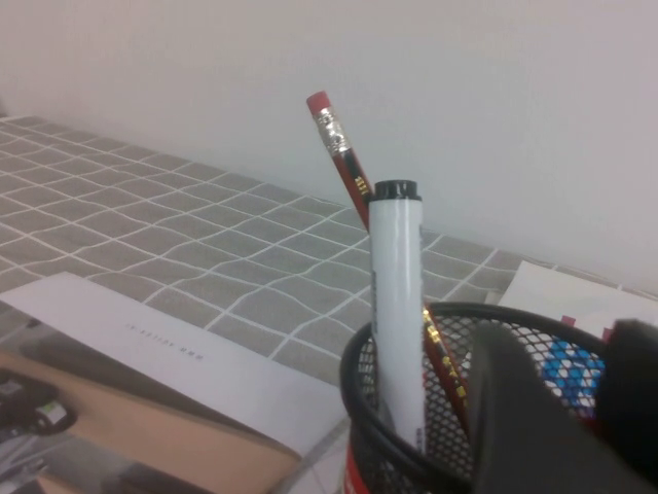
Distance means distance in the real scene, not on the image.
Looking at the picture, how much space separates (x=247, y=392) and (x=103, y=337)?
86 mm

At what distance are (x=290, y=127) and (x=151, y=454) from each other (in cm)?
41.5

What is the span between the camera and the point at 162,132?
0.702 m

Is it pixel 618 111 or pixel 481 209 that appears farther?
pixel 481 209

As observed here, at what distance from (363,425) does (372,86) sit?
0.433 metres

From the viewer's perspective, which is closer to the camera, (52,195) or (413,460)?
(413,460)

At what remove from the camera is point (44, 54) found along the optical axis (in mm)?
770

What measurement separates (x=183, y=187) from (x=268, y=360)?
1.095 ft

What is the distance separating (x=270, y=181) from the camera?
2.099 feet

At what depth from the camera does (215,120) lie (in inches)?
25.75

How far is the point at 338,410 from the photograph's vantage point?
27.8 centimetres

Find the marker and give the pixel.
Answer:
[396,309]

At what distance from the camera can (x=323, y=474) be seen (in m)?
0.244

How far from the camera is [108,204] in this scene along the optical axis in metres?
0.546

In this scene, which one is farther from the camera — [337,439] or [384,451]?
[337,439]

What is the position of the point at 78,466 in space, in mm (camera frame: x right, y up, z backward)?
(-90, -79, -234)

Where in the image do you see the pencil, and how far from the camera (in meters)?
(339,145), 0.190 meters

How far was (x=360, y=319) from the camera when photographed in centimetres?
38.8

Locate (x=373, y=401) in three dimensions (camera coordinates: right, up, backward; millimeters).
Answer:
(15, -41, -174)
